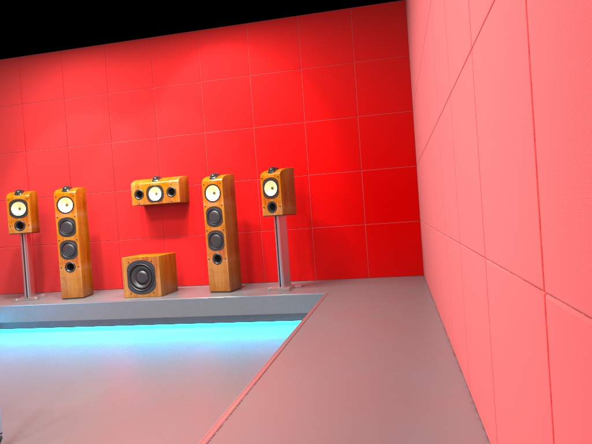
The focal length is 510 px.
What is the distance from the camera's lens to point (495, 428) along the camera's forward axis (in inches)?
48.7

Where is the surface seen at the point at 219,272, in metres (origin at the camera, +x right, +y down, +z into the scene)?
(-0.67, 0.44, 4.48)

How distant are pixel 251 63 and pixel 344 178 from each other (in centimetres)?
142

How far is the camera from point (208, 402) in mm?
2504

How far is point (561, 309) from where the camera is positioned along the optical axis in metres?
0.66

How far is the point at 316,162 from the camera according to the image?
482 cm

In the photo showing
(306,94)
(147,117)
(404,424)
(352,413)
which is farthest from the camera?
(147,117)

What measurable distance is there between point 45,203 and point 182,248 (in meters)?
1.60

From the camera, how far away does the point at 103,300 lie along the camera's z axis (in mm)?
4491

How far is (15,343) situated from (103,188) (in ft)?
5.72

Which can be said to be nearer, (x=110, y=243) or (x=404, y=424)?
(x=404, y=424)

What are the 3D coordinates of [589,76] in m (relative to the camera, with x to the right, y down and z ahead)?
(0.29, -0.15, 0.51)

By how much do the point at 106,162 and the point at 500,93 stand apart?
193 inches

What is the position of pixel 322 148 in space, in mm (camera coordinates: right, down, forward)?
(247, -691, 4807)

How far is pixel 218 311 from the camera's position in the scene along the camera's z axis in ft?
13.8

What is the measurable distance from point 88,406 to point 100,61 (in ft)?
12.5

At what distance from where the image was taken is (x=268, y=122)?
4902 millimetres

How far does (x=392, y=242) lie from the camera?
4707mm

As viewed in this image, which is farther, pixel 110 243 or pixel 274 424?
pixel 110 243

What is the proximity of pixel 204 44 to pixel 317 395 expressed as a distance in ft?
13.4

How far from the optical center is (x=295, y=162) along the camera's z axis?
191 inches

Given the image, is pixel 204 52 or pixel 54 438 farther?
pixel 204 52

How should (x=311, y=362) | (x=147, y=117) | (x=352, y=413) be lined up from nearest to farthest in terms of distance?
(x=352, y=413) < (x=311, y=362) < (x=147, y=117)
